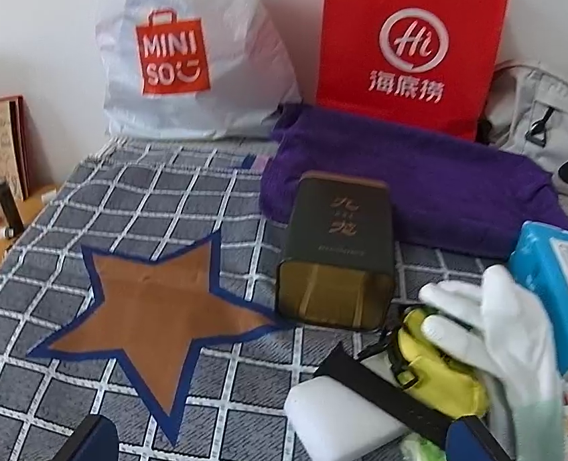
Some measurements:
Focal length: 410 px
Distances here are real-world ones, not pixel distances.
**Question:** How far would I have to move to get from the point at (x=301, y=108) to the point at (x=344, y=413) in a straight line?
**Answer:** Looks like 40.4 centimetres.

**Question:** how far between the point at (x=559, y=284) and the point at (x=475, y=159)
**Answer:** The distance is about 27.8 centimetres.

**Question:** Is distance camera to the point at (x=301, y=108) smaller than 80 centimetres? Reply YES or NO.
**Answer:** YES

